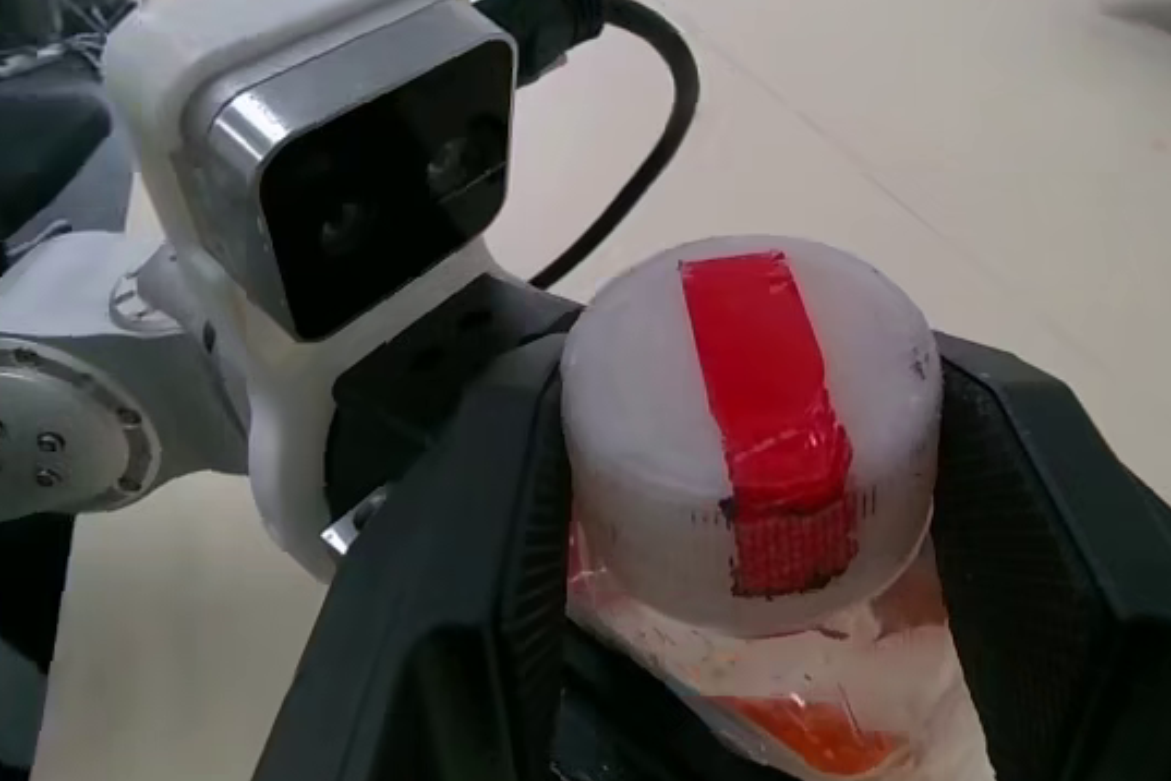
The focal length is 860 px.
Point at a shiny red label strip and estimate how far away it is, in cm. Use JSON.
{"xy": [788, 452], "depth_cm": 7.5}
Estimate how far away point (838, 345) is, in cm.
8.4
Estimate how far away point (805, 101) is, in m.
0.538
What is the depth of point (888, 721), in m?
0.102
